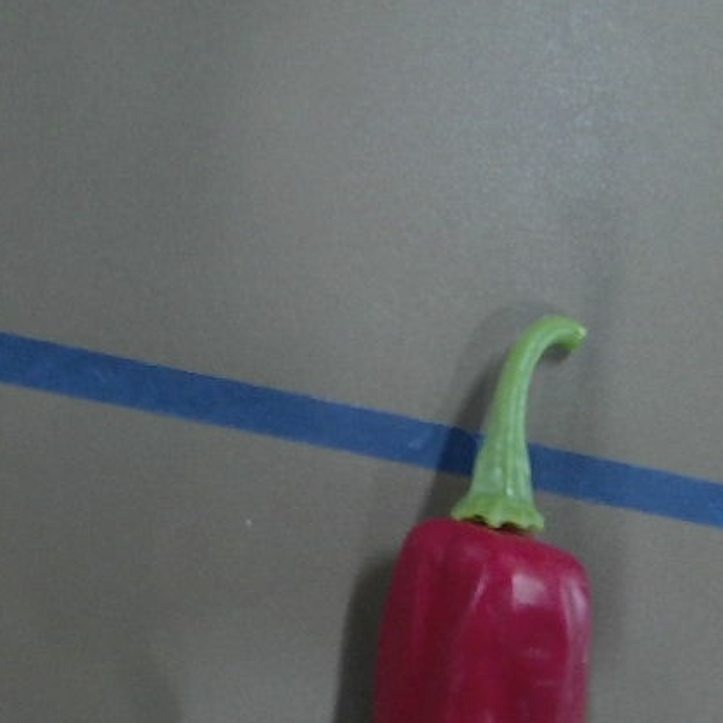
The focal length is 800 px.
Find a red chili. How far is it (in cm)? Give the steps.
Position in the image: (484, 644)
Endpoints: (399, 560), (583, 574)
Size in pixels = √((583 − 399)² + (574 − 560)²) = 185 px
Actual size ≈ 3.3 cm
Distance = focal length × actual size / size in pixels = 800 × 3.3 / 185 = 14.3 cm
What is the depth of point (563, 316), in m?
0.176
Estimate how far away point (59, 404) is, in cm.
16.2
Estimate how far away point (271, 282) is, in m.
0.171
